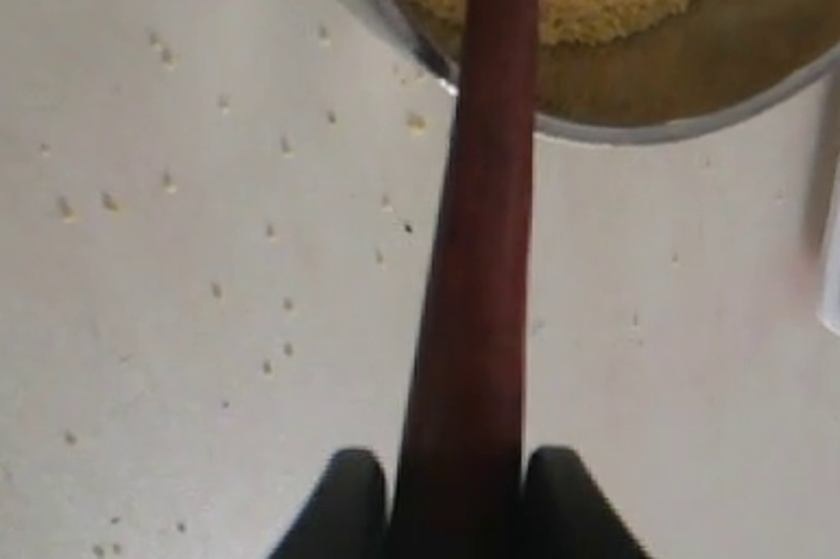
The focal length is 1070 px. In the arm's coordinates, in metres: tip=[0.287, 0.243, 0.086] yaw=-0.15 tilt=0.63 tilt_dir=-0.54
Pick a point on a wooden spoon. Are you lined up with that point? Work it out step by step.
Wooden spoon: pixel (450, 544)
Where the gripper would land, going straight down: (144, 167)
Gap right in the picture ≈ -0.008 m (as if seen from straight overhead; perspective puts the point's pixel right of the landing spot)
Gap up in the picture ≈ 0.011 m (as if seen from straight overhead; perspective puts the point's pixel below the landing spot)
Picture right, in the arm's axes = (cos(yaw), sin(yaw)) = (cos(-0.15), sin(-0.15)) = (0.989, -0.149)
Picture up, in the arm's axes = (-sin(yaw), cos(yaw)) = (0.149, 0.989)
Move = gap right × picture right + gap up × picture up = -0.008 × (0.989, -0.149) + 0.011 × (0.149, 0.989) = (-0.006, 0.012) m
Goal = tip + move = (0.287, 0.243) + (-0.006, 0.012) = (0.281, 0.255) m
Distance to move = √((-0.006)² + 0.012²) = 0.013 m
Lined up (within 0.02 m)? 0.013 < 0.02, so yes
